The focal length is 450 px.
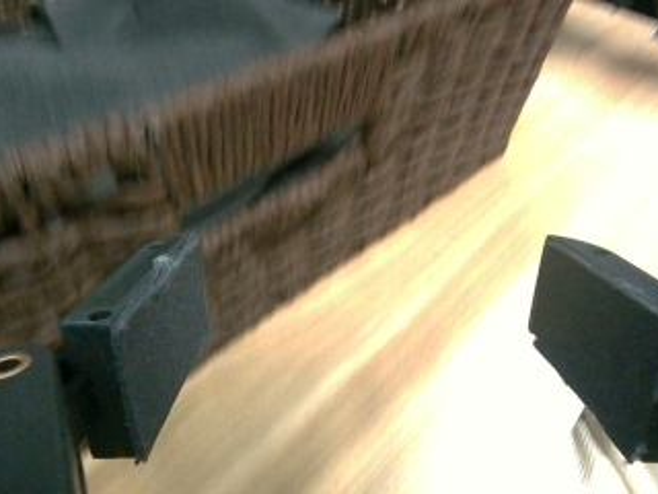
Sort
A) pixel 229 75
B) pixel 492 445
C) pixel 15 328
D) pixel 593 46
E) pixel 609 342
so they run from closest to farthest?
1. pixel 609 342
2. pixel 15 328
3. pixel 492 445
4. pixel 229 75
5. pixel 593 46

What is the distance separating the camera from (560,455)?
0.168m

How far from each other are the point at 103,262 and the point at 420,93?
135 millimetres

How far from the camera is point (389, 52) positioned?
0.513ft

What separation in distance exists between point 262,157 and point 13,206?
0.228ft

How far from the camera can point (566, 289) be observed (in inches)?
3.53

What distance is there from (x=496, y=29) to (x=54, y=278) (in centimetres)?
19.8

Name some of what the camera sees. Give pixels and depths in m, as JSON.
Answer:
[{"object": "cloth", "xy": [48, 71], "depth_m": 0.221}]

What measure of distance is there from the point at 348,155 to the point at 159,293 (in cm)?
11.3

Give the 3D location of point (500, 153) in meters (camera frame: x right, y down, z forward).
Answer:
(0.109, -0.060, 0.284)

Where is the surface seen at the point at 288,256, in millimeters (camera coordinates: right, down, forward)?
(-17, 4, 185)

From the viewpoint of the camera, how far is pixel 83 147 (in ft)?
0.353

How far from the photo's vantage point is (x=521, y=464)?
0.543ft

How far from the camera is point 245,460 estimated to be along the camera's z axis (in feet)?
0.527

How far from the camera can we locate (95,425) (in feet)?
0.230

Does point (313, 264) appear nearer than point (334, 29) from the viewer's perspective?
Yes

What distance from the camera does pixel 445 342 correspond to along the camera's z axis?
19.7 centimetres

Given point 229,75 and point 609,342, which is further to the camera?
point 229,75
